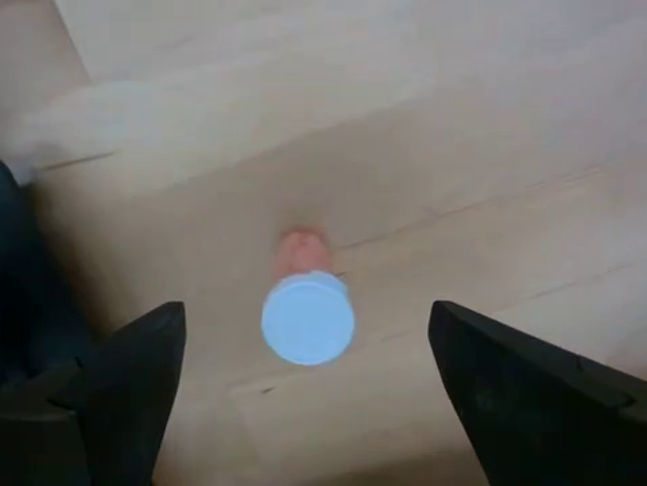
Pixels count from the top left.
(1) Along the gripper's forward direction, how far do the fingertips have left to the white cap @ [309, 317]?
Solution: 0.012m
